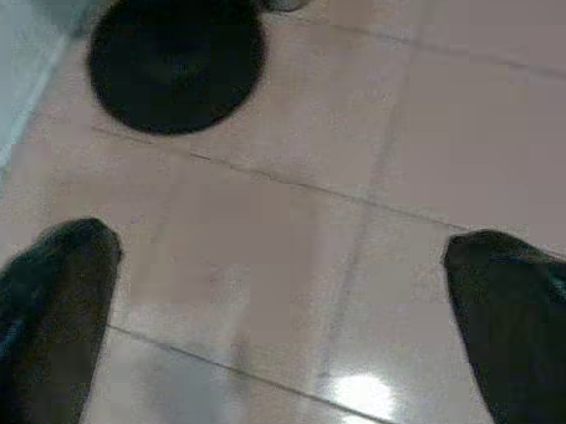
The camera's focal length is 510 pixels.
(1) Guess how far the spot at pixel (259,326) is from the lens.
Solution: That's 74.0 cm.
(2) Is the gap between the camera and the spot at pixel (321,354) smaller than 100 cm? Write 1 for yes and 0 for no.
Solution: 1
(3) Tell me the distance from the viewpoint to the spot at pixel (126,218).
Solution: Looks like 80.3 cm.
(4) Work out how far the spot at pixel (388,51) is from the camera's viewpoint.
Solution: Its depth is about 89.1 cm.
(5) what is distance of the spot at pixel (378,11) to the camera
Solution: About 91.6 cm.
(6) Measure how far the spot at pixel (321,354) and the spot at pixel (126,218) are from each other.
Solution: About 37.2 cm, straight-line.
